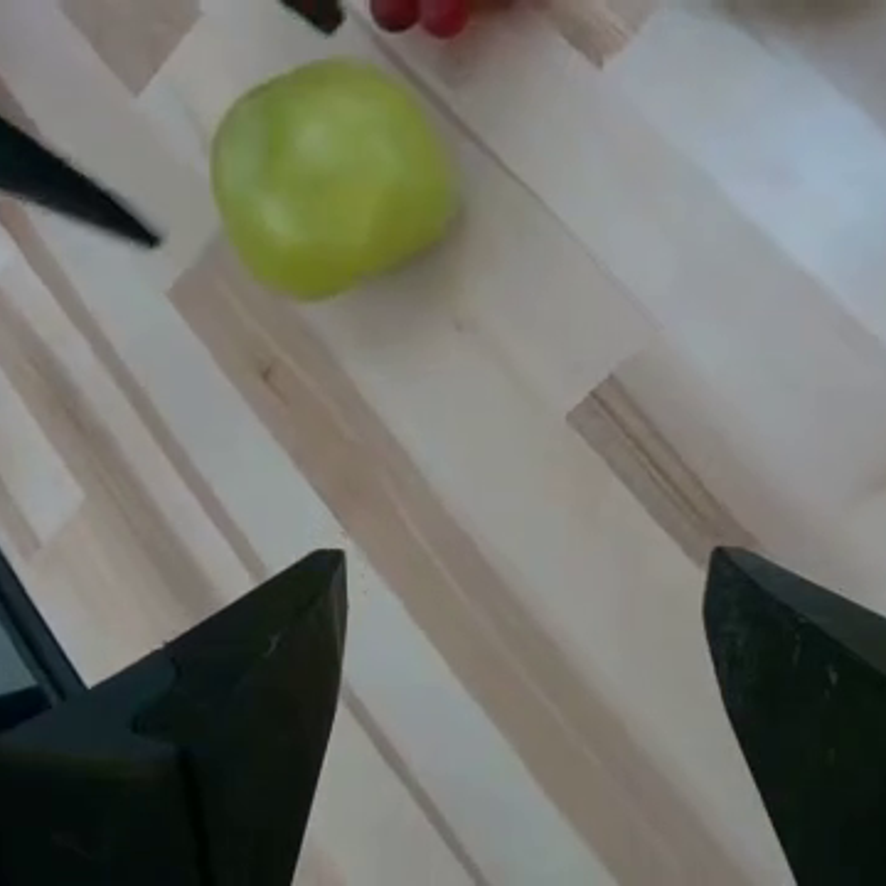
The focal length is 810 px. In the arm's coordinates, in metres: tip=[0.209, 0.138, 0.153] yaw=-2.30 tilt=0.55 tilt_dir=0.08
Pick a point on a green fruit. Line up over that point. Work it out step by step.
Green fruit: at (333, 171)
Going straight down, the gripper lands at: (696, 512)
Error right in the picture: about -0.095 m
Error up in the picture: about 0.102 m
Picture right, in the arm's axes = (cos(yaw), sin(yaw)) = (cos(-2.30), sin(-2.30)) = (-0.666, -0.746)
Picture up, in the arm's axes = (-sin(yaw), cos(yaw)) = (0.746, -0.666)
Move = error right * picture right + error up * picture up = -0.095 * (-0.666, -0.746) + 0.102 * (0.746, -0.666) = (0.139, 0.003) m
New position = tip + move = (0.209, 0.138) + (0.139, 0.003) = (0.348, 0.141) m
Length of the move = sqrt(0.139^2 + 0.003^2) = 0.139 m
Already lined up (within 0.02 m)? 0.139 >= 0.02, so no
